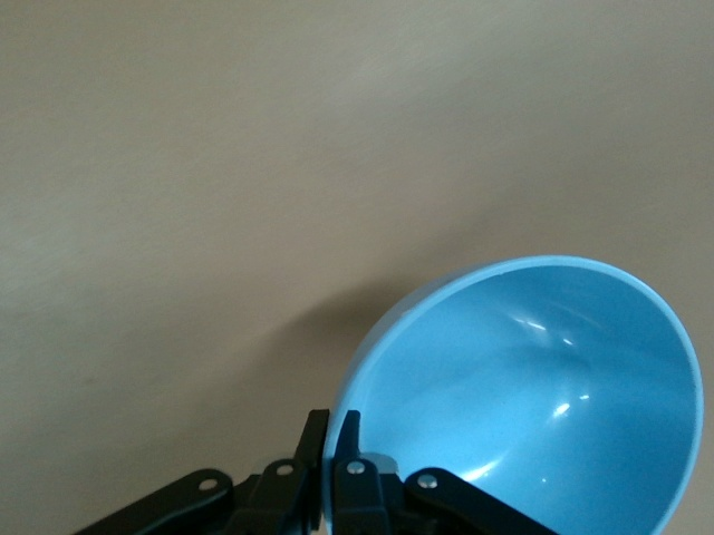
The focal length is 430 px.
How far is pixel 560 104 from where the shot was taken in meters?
0.228

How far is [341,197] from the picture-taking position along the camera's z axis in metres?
0.212

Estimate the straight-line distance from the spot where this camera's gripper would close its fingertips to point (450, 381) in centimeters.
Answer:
4.9

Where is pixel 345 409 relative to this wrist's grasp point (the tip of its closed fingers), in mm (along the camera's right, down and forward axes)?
(6, -19, -29)

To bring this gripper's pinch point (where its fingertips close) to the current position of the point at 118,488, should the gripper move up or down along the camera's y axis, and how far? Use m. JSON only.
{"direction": "down", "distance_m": 0.046}

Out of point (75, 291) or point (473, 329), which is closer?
point (473, 329)

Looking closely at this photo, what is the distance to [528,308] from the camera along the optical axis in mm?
158

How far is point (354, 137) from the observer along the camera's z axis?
0.683 feet

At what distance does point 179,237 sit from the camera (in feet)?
0.654

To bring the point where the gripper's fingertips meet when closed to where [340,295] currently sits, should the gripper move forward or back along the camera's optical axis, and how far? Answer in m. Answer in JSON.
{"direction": "forward", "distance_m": 0.055}

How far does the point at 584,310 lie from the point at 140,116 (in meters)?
0.195

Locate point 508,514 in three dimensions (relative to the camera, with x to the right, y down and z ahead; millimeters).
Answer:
(33, 54, 96)

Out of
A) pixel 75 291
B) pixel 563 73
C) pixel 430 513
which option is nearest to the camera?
pixel 430 513

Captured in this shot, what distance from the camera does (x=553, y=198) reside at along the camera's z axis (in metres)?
0.237

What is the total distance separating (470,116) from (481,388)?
134mm

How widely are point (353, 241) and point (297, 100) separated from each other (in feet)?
0.233

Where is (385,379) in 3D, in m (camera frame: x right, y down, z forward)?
(0.009, 0.041, 0.164)

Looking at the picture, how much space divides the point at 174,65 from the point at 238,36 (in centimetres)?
3.1

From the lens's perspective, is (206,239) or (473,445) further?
(206,239)

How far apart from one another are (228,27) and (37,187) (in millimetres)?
108

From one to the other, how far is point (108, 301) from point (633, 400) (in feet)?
0.718

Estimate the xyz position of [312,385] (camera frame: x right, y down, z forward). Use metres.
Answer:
(-0.025, 0.058, 0.224)

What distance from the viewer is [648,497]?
5.65 inches

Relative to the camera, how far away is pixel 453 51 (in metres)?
0.211

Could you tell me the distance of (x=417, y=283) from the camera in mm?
228

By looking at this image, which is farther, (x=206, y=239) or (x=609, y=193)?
(x=609, y=193)

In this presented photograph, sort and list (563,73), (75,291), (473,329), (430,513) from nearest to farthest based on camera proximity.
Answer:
(430,513) → (473,329) → (75,291) → (563,73)
